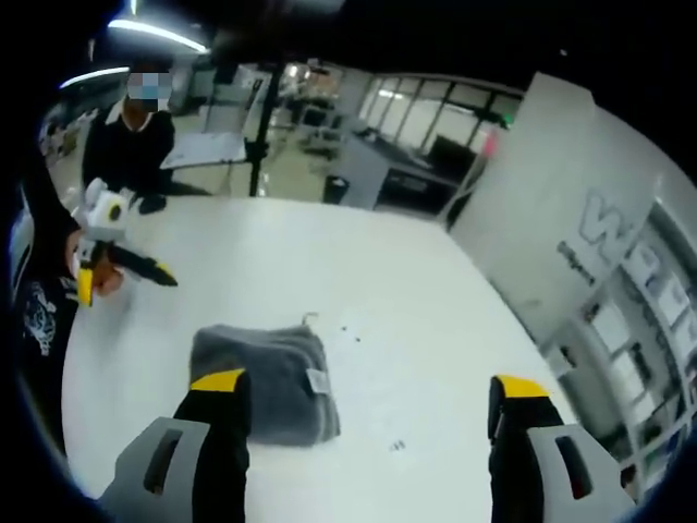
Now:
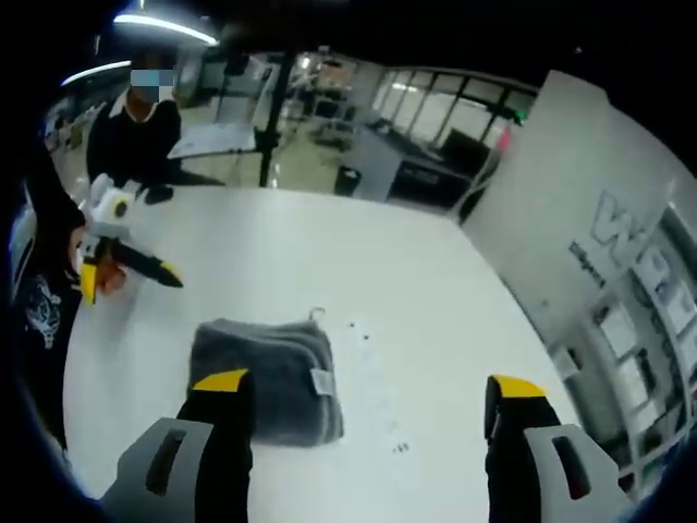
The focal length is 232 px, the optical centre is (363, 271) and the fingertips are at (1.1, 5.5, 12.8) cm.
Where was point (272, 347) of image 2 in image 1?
[268, 349]
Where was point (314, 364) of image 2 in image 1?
[309, 364]
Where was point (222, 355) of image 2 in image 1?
[221, 358]
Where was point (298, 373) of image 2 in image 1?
[294, 373]
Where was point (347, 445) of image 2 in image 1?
[344, 443]
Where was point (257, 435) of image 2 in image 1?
[254, 434]
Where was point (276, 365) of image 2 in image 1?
[272, 366]
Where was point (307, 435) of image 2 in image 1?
[304, 433]
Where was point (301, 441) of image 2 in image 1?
[298, 440]
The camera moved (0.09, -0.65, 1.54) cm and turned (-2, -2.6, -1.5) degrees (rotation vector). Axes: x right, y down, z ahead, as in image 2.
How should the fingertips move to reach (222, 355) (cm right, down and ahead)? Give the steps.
Match in image 1: (221, 358)
Lens distortion: too large to triangulate
Estimated depth ~ 22.5 cm
Right of the camera ~ -16.8 cm
Down from the camera ~ 10.0 cm
Offset = (right, down, depth) - fingertips = (-16.8, 10.0, 22.5) - (1.1, 5.5, 12.8) = (-17.9, 4.5, 9.7) cm
Between the fingers? no
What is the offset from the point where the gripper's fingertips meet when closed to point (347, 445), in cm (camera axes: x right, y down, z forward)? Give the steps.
Match in image 1: (344, 443)
Lens distortion: large, but it has little effect on this depth
Without the rotation = (344, 443) rotated by (2, 2.6, 1.5) degrees = (351, 430)
Parallax in y = 430 - 445 = -15 px
Pixels from centre = 430 - 271 = 159 px
Depth = (focal length * move down - pixels from centre * move ahead) / parallax = (232 * (-0.65) - 159 * 1.54) / (-15) = (-150.8 - 244.86) / (-15) = -395.66 / (-15) = 26.4 cm
Right of the camera ~ -2.3 cm
Down from the camera ~ 24.9 cm
Offset = (right, down, depth) - fingertips = (-2.3, 24.9, 26.4) - (1.1, 5.5, 12.8) = (-3.4, 19.4, 13.6) cm
Between the fingers? no
